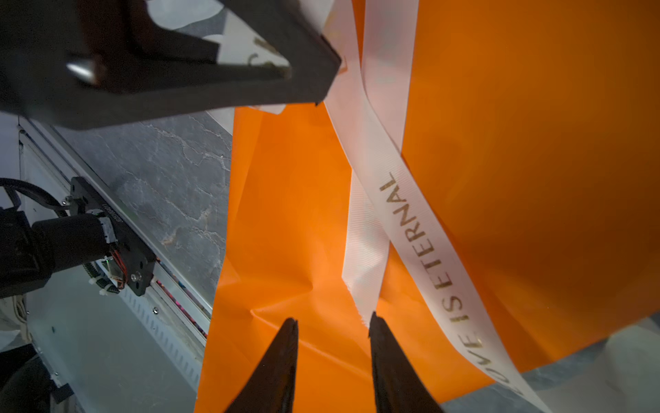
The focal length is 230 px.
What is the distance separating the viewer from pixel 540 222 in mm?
101

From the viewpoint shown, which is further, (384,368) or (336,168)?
(336,168)

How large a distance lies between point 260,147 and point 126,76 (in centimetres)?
7.8

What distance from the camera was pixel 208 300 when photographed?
0.887ft

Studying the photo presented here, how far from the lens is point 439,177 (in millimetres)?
115

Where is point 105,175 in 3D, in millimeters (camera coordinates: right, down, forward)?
(-322, -32, 327)

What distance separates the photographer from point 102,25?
56 mm

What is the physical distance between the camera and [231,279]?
14.6cm

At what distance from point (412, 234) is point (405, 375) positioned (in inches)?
2.70

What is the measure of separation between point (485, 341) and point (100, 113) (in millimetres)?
173

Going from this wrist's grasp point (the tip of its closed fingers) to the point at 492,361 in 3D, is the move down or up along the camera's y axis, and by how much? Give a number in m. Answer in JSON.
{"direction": "down", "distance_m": 0.025}

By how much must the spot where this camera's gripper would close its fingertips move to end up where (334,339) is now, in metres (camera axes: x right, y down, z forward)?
(0.002, 0.034, 0.055)

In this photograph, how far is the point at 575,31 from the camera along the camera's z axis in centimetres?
8.4

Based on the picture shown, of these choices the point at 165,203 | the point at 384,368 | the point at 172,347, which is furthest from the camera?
the point at 172,347

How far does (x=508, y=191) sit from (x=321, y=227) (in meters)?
0.097

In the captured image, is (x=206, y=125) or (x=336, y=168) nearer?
(x=336, y=168)

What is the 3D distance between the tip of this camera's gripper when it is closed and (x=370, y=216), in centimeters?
6.0

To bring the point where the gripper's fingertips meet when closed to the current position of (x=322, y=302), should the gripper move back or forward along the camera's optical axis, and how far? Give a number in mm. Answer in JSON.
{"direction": "forward", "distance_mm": 55}

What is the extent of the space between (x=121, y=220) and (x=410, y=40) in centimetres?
39.8

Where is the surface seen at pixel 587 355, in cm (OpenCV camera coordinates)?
(14.4, 8.3, 13.1)

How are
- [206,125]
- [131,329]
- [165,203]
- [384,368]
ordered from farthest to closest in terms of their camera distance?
1. [131,329]
2. [165,203]
3. [206,125]
4. [384,368]

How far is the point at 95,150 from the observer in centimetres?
32.9

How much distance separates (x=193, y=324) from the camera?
0.957 ft

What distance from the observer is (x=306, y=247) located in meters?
0.148

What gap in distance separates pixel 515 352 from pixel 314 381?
4.79 inches

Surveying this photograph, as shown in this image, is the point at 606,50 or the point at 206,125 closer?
the point at 606,50

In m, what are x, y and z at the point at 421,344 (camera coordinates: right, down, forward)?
(0.051, 0.079, 0.135)
